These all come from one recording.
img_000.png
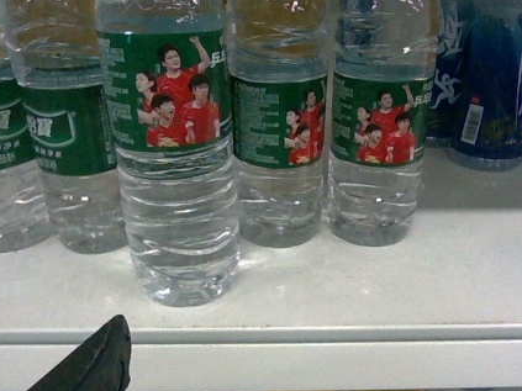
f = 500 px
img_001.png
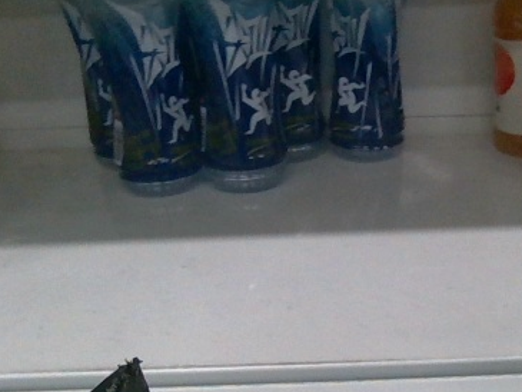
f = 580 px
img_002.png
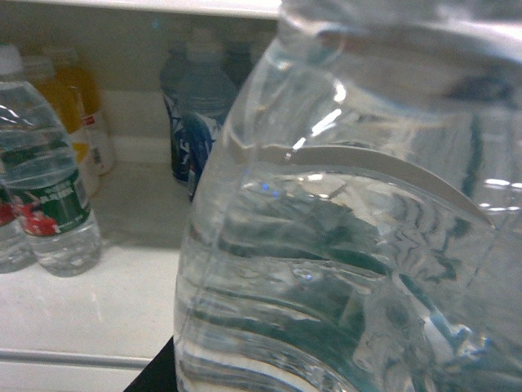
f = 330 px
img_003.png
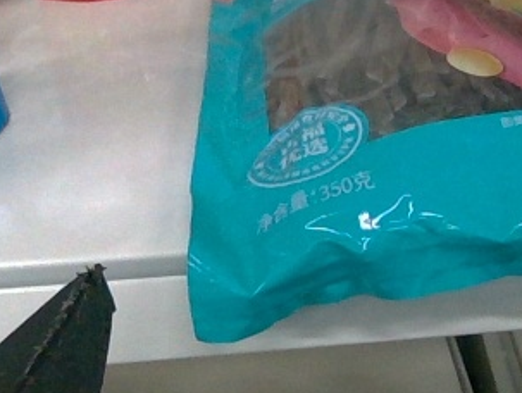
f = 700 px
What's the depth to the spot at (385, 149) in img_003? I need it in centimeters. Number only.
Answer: 21.0
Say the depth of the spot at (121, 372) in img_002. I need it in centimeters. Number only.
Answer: 28.2
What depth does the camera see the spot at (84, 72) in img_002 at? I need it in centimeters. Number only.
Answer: 46.4
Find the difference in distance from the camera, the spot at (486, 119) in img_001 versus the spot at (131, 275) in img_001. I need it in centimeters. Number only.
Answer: 18.4
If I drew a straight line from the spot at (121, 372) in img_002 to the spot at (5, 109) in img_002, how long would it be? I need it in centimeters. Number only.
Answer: 23.6
